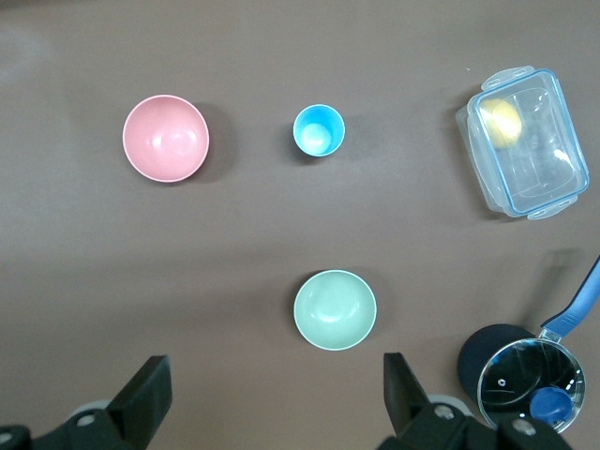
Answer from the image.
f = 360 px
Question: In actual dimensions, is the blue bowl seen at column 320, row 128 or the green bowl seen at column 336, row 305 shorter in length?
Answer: the blue bowl

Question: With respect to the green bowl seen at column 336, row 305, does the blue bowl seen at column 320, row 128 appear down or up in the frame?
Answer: up

